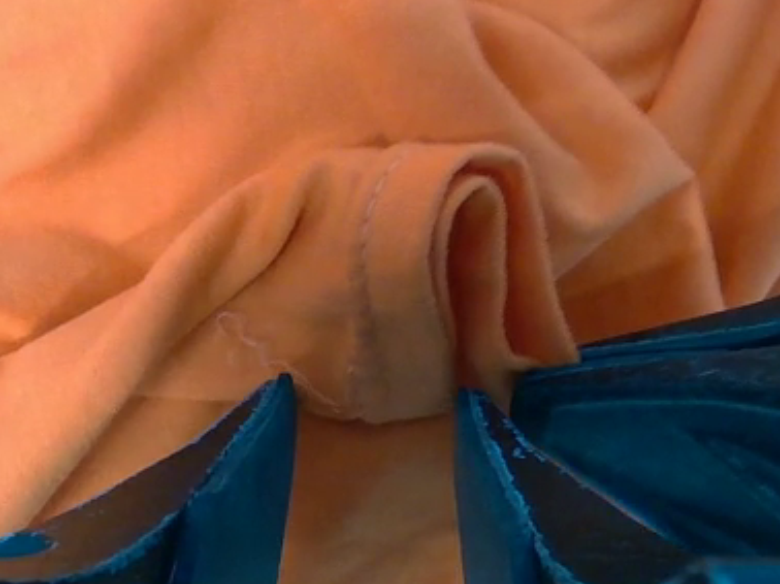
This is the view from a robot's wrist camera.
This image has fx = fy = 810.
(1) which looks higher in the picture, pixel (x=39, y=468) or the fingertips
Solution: The fingertips are higher in the picture.
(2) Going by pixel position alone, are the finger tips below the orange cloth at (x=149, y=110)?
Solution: Yes.
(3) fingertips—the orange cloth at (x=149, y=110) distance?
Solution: It measures 7.0 centimetres.
